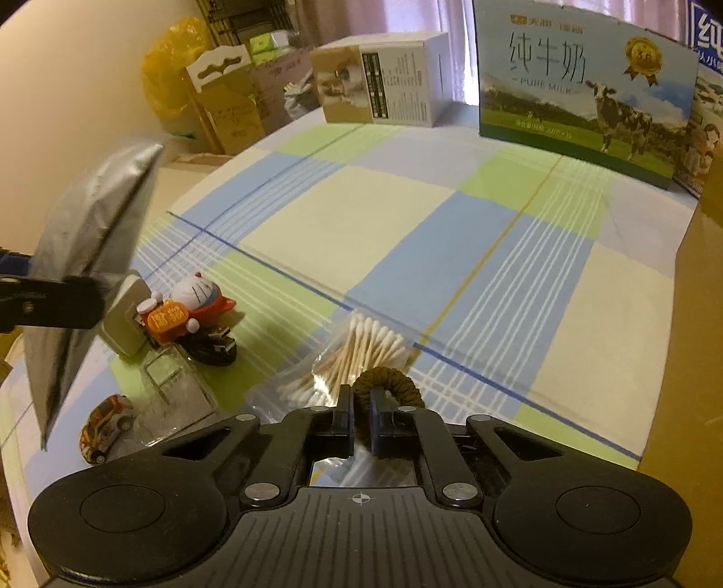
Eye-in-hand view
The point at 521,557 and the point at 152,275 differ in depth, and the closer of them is the point at 521,557.
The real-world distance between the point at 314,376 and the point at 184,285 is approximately 123 millimeters.
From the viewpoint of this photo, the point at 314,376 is 201 millimeters away.
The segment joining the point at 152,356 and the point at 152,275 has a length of 134 millimeters.
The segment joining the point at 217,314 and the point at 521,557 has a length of 245 millimeters.
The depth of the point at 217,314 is 240 millimeters.
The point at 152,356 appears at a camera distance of 234 millimeters.
